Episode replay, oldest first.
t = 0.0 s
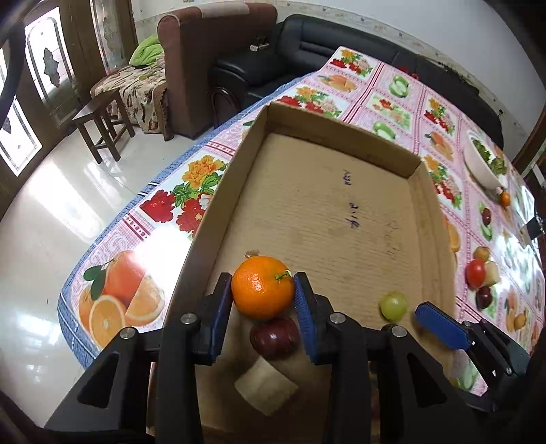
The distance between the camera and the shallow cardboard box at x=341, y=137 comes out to 21.6 cm.
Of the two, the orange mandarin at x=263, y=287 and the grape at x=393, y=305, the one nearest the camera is the orange mandarin.
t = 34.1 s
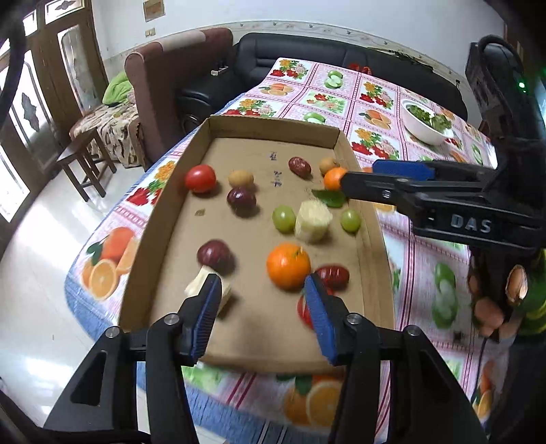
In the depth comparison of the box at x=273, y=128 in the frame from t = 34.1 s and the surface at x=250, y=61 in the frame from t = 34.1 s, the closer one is the box at x=273, y=128 in the frame from t = 34.1 s.
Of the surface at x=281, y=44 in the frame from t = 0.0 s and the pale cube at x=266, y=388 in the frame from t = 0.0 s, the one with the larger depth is the surface at x=281, y=44 in the frame from t = 0.0 s.
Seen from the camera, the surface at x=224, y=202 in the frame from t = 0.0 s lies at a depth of 15.7 cm.
